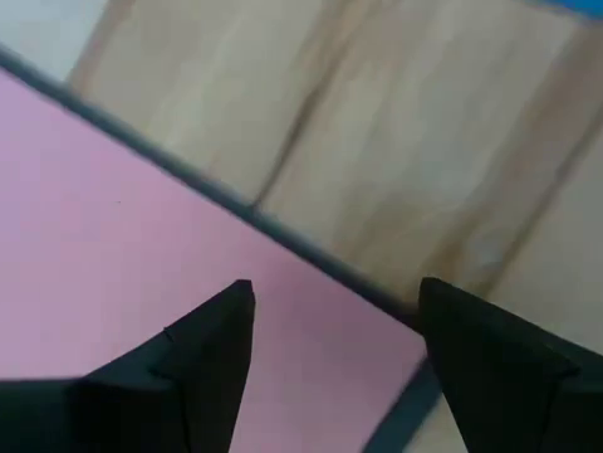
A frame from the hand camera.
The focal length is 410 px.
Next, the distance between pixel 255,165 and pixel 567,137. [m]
roughly 0.085 m

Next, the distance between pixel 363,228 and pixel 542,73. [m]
roughly 0.062 m

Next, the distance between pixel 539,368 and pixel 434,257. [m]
roughly 0.051 m

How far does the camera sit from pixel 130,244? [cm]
roughly 13.0 cm

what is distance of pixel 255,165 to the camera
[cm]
roughly 12.2 cm

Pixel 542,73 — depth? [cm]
roughly 10.6 cm

